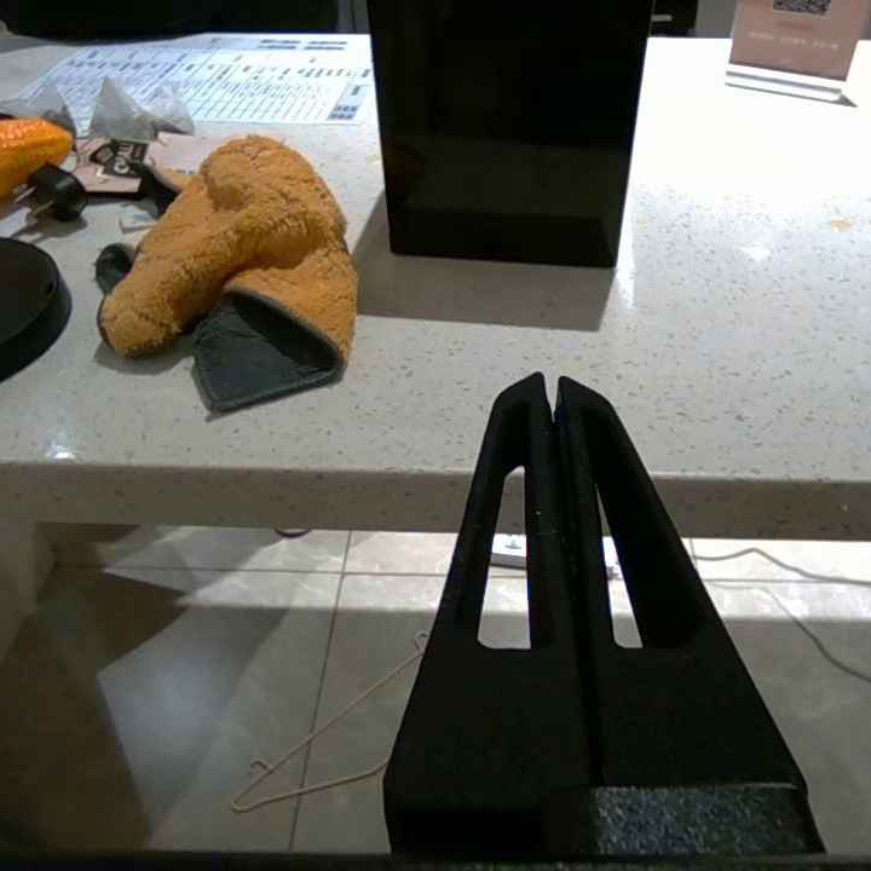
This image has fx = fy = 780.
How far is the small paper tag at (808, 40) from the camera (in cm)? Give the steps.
True span: about 10.3 cm
Endpoints: (732, 40), (859, 40)
Apparent span = 859 - 732 = 127 px
Distance = focal length * true span / apparent span = 780 * 10.3 / 127 = 63.3 cm
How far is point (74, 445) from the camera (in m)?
0.343
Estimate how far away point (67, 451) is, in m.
0.339
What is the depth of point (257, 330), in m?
0.378
